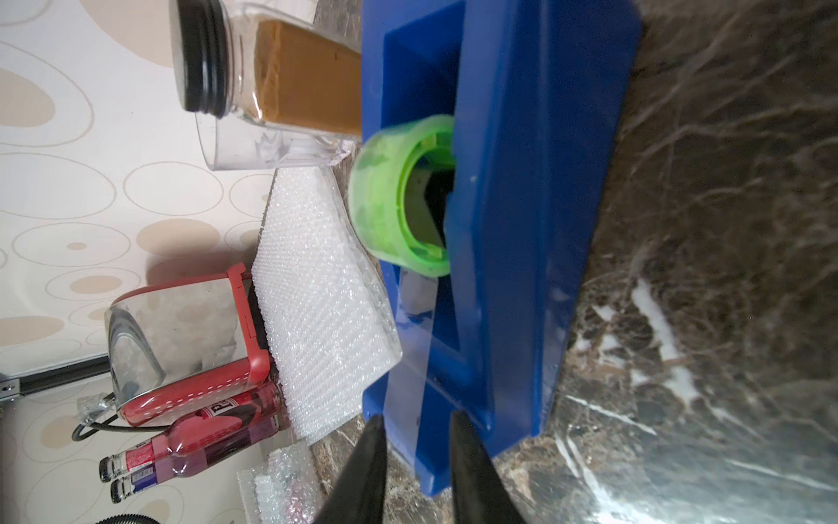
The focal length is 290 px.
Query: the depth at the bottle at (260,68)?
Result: In this image, the depth of the bottle at (260,68) is roughly 12.2 cm.
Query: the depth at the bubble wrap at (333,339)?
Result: In this image, the depth of the bubble wrap at (333,339) is roughly 28.7 cm.
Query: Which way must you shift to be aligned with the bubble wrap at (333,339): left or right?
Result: In this image, the bubble wrap at (333,339) sits on the gripper's left.
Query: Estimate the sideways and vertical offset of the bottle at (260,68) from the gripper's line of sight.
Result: To point right at the bottle at (260,68), I need to shift 6.7 cm left and 10.0 cm up.
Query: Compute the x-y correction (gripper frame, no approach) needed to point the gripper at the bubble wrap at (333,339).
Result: The alignment correction needed for the bubble wrap at (333,339) in the gripper's own frame is 8.4 cm left and 10.5 cm down.
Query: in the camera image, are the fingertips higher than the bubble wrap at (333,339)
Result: No.
